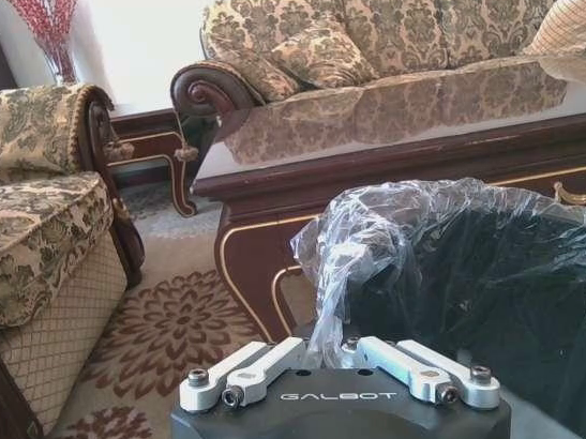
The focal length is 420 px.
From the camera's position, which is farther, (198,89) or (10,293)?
(198,89)

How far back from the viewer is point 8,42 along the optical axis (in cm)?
235.5

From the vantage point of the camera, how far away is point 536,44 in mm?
2093

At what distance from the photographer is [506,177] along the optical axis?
27.90 inches

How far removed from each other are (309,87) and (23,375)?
1.625 meters

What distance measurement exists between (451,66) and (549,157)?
1721 mm

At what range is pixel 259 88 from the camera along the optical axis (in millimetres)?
1791

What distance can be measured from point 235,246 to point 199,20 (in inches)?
81.69

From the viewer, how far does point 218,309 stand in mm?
1213

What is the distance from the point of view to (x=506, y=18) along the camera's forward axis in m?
2.184

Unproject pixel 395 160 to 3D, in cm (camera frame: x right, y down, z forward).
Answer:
(16.1, -9.2, 65.8)

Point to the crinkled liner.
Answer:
(418, 213)

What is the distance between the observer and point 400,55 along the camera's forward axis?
87.30 inches

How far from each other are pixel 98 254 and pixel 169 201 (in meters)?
1.108

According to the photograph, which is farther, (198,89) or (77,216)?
(198,89)

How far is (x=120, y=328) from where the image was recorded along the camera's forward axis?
119.9cm

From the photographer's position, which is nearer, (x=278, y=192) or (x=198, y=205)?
(x=278, y=192)

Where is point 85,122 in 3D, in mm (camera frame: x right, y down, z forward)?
(-591, -275, 1217)
